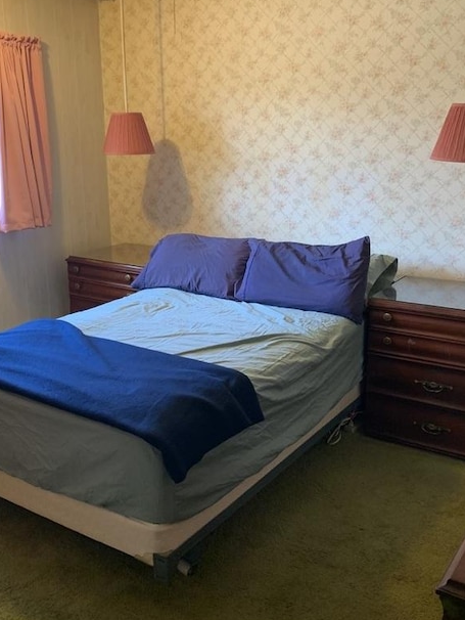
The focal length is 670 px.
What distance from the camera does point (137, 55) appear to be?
4.37 meters

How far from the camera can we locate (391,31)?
3488mm

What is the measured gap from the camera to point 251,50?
155 inches

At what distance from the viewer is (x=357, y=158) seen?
12.2 ft

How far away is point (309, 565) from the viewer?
7.96ft

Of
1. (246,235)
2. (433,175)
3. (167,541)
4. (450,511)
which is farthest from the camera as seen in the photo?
(246,235)

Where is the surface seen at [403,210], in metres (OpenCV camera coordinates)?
(0.92, -0.54, 3.66)

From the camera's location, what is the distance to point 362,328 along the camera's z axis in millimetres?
3256

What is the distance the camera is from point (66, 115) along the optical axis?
14.2 ft

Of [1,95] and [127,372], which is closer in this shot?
[127,372]

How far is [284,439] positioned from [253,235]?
181 cm

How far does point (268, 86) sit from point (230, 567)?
2702mm

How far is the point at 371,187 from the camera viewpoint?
3.72 m

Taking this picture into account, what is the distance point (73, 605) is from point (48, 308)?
2541 mm

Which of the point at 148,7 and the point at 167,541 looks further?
the point at 148,7

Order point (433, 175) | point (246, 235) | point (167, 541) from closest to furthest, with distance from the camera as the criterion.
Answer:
1. point (167, 541)
2. point (433, 175)
3. point (246, 235)

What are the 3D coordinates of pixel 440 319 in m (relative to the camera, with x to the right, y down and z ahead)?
(0.94, 0.04, 3.08)

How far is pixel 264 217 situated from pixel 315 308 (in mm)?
1072

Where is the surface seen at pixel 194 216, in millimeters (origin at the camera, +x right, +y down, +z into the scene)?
(-251, -621, 4422)

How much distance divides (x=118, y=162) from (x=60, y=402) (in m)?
2.75

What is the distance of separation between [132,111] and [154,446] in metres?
3.08

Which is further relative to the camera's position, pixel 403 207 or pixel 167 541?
pixel 403 207

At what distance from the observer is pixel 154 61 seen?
4.32m
